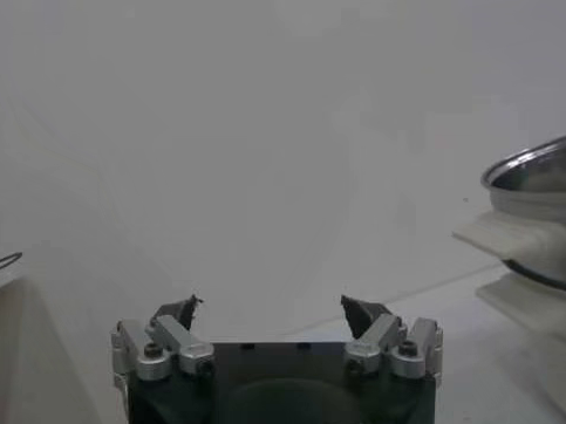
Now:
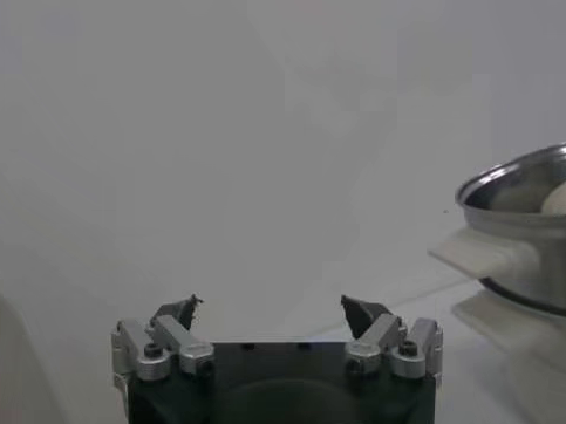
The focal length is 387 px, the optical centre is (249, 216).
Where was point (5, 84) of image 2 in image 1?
[29, 70]
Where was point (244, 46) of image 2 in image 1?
[265, 30]
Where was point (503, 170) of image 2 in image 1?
[531, 154]
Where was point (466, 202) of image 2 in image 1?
[493, 184]
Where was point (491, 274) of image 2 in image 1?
[517, 257]
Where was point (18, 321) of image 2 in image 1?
[41, 302]
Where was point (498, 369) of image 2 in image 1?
[520, 356]
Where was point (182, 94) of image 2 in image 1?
[202, 79]
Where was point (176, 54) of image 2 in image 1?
[197, 39]
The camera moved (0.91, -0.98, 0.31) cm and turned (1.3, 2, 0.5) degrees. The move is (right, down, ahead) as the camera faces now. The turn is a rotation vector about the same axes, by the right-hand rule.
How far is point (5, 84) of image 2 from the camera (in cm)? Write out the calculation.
Match in image 1: (29, 70)
Lens distortion: small
With the camera's turn undone = (29, 70) rotated by (-1.3, -2, -0.5) degrees = (11, 79)
Shift in x = 11 - 5 = 6 px, too small to triangulate
Estimated depth ≈ 61.4 cm
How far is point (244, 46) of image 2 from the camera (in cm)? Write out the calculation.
Match in image 1: (265, 30)
Lens distortion: small
With the camera's turn undone = (265, 30) rotated by (-1.3, -2, -0.5) degrees = (250, 41)
Shift in x = 250 - 244 = 6 px, too small to triangulate
Estimated depth ≈ 60.7 cm
